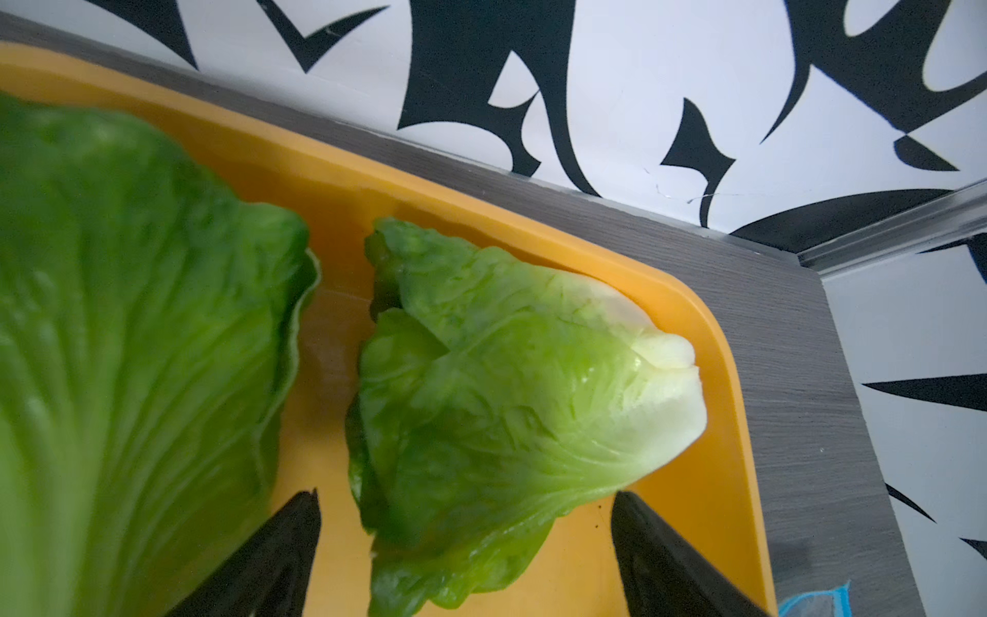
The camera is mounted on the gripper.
### The bagged cabbage located at (529,397) doesn't move. Which direction in the frame, up or down, does the yellow tray located at (347,189) have to travel to reach it? Return JSON.
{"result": "down"}

### Which side of the image would the bagged cabbage located at (529,397) move toward on its way to the yellow tray located at (347,189), the left or the right? Return JSON.
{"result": "left"}

